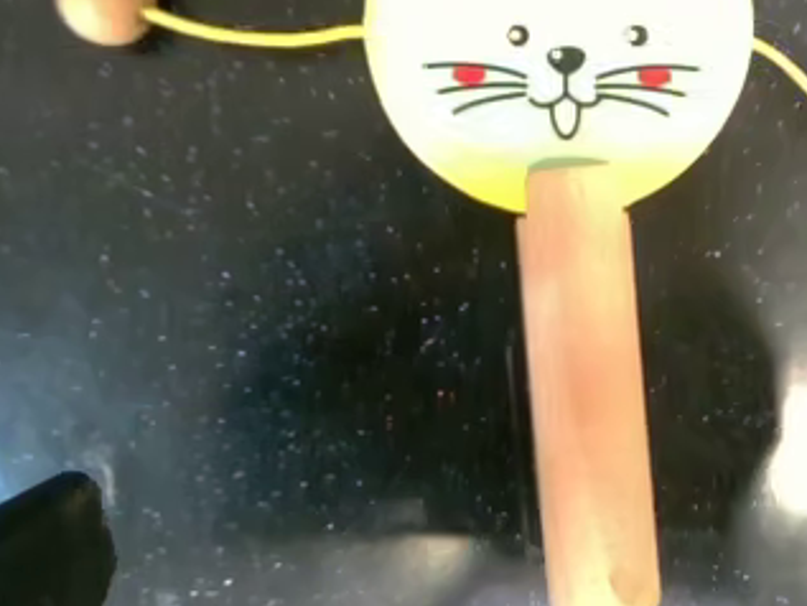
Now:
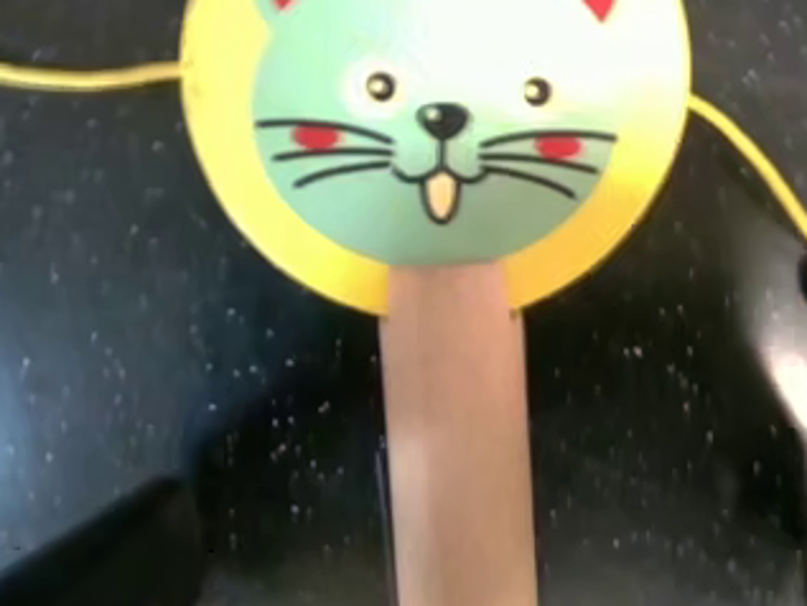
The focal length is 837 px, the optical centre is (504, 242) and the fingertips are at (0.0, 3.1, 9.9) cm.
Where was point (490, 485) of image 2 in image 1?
[609, 337]
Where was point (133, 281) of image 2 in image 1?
[312, 206]
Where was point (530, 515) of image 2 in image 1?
[640, 366]
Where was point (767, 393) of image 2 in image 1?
out of view
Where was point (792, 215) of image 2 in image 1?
out of view
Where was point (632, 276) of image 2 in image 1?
[711, 191]
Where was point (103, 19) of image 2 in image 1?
out of view
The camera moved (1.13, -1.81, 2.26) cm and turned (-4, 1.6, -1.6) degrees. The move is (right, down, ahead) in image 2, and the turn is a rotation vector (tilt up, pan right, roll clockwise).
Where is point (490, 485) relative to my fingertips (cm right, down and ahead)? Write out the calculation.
In image 1: (609, 337)
Lens distortion: small
Corrected for the turn = (609, 337) rotated by (4, -1.6, 1.6) degrees = (583, 281)
Shift in y = 281 - 485 = -204 px
Pixels from centre = 281 - 242 = 39 px
Depth = (focal length * move down - pixels from centre * move ahead) / shift = (837 * (-1.81) - 39 * 2.26) / (-204) = (-1514.97 - 88.14) / (-204) = -1603.11 / (-204) = 7.9 cm
Right of the camera = (x - centre x) * depth / focal length = (490 - 504) * 7.9 / 837 = -0.1 cm
Down from the camera = (y - centre y) * depth / focal length = (485 - 242) * 7.9 / 837 = 2.3 cm
From the fingertips = (right, down, depth) - fingertips = (-0.1, 2.3, 7.9) - (0.0, 3.1, 9.9) = (-0.1, -0.8, -2.0) cm
Between the fingers? maybe
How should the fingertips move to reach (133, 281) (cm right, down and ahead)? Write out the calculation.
In image 1: (312, 206)
Lens distortion: small
Corrected for the turn = (312, 206) rotated by (4, -1.6, 1.6) degrees = (288, 141)
Shift in x = 288 - 133 = 155 px
Pixels from centre = 288 - 504 = -216 px
Depth = (focal length * move right - pixels from centre * move ahead) / shift = (837 * 1.13 - (-216) * 2.26) / 155 = (945.81 - (-488.16)) / 155 = 1433.97 / 155 = 9.3 cm
Right of the camera = (x - centre x) * depth / focal length = (133 - 504) * 9.3 / 837 = -4.1 cm
Down from the camera = (y - centre y) * depth / focal length = (281 - 242) * 9.3 / 837 = 0.4 cm
From the fingertips = (right, down, depth) - fingertips = (-4.1, 0.4, 9.3) - (0.0, 3.1, 9.9) = (-4.1, -2.7, -0.6) cm
Between the fingers? no
